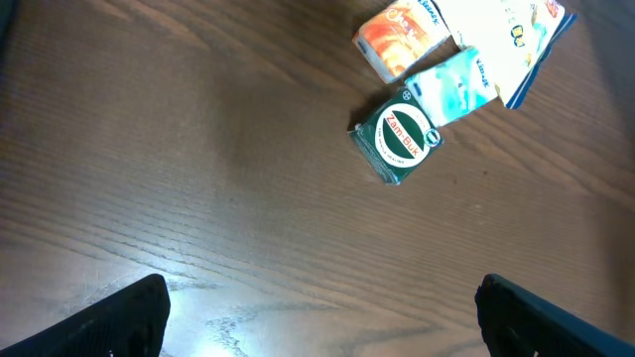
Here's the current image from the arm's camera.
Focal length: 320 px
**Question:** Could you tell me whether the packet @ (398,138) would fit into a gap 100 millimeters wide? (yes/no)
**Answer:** Yes.

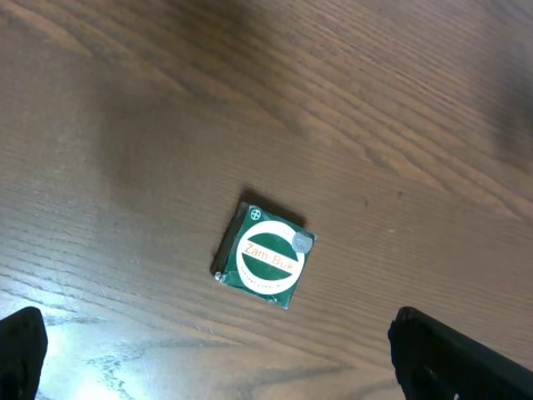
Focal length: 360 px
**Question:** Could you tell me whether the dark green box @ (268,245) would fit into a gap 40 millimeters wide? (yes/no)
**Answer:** No.

